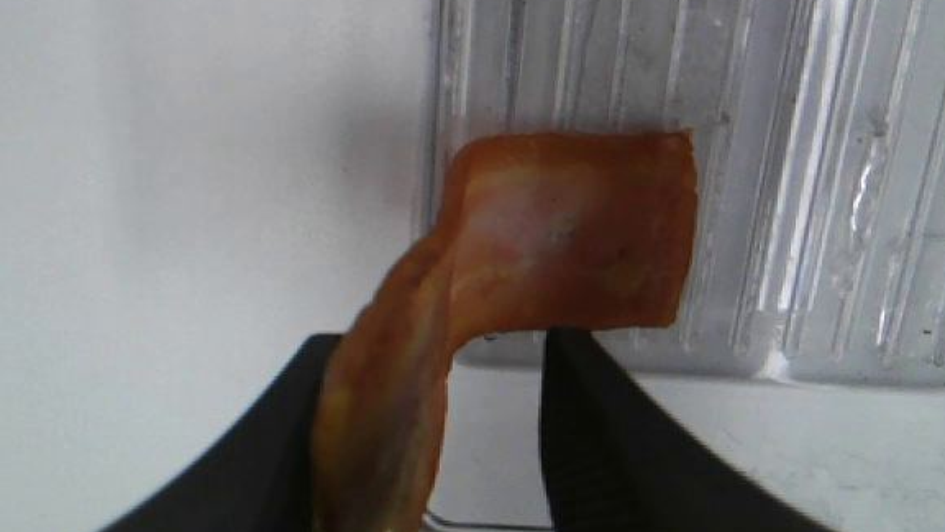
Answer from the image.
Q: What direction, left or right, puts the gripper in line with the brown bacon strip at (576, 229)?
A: right
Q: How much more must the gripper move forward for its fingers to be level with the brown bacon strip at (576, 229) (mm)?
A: approx. 49 mm
